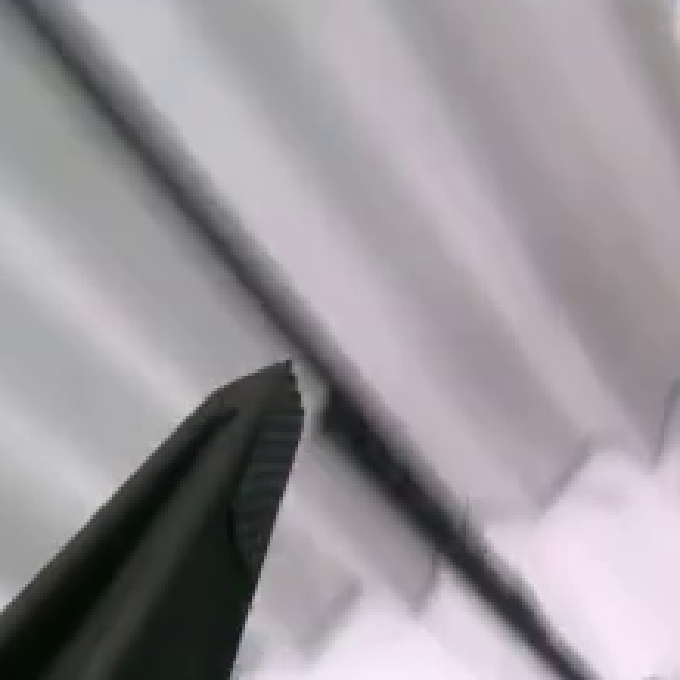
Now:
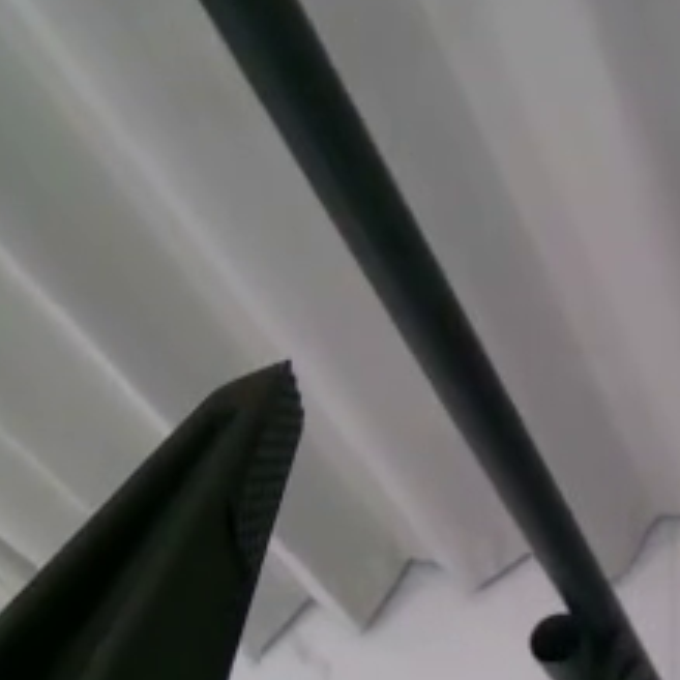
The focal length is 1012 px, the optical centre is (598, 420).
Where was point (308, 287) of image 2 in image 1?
[65, 403]
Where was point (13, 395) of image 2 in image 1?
out of view
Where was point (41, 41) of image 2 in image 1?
out of view
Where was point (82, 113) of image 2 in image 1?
out of view
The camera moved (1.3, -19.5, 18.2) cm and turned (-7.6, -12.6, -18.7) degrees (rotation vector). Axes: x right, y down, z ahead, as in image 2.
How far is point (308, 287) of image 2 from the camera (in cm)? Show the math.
In image 1: (65, 403)
Lens distortion: small
With the camera's turn undone = (65, 403) rotated by (7.6, 12.6, 18.7) degrees = (364, 151)
Parallax in y = 151 - 287 = -136 px
Pixels from centre = 151 - 420 = -269 px
Depth = (focal length · move down - pixels from centre · move ahead) / parallax = (1012 · (-19.5) - (-269) · 18.2) / (-136) = (-19734 - (-4895.8)) / (-136) = -14838.2 / (-136) = 109.1 cm
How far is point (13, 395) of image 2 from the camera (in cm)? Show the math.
In image 1: out of view, so can't triangulate
Depth by eye ≈ 115.2 cm
